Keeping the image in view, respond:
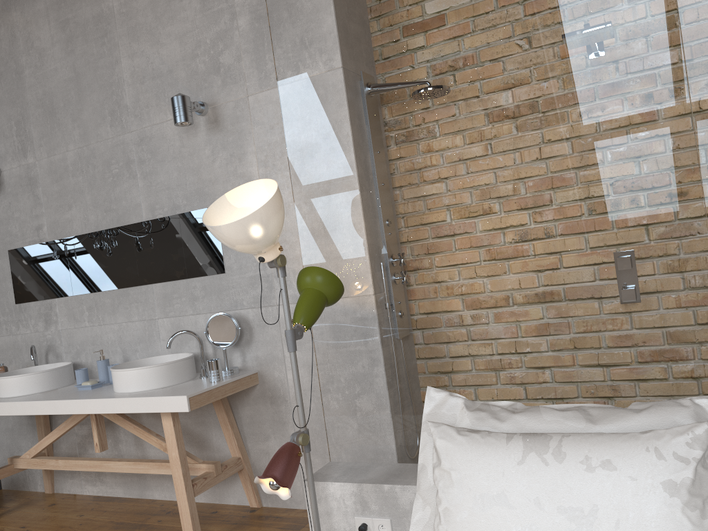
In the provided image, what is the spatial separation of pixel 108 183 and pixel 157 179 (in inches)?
16.1

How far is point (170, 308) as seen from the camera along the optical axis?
3616mm

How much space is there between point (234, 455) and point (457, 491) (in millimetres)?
2078

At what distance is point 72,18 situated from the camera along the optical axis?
3826 mm

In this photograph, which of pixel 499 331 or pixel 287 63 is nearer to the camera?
pixel 499 331

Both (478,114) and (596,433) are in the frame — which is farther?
(478,114)

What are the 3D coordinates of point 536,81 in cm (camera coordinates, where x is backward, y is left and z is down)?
(-201, -60, -60)

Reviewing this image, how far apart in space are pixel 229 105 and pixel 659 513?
109 inches

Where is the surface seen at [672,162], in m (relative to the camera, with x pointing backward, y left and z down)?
(-1.85, -0.96, -0.31)

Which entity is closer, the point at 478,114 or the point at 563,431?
the point at 563,431

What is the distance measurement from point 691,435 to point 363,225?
128cm

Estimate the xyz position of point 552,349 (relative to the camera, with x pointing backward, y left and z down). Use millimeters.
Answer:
(-2039, -661, 279)

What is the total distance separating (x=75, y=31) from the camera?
382 cm

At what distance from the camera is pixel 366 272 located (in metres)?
2.33

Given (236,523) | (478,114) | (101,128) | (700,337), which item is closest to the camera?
(700,337)

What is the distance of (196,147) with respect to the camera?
11.3 feet

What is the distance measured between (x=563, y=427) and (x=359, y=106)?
1323 mm

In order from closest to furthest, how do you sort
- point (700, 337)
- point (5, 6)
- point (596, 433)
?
point (596, 433), point (700, 337), point (5, 6)

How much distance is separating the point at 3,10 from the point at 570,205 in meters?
4.02

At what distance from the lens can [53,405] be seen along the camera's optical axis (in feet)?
10.8

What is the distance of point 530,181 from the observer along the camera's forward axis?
204cm

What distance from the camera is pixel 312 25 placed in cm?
236

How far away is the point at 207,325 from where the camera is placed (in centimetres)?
333
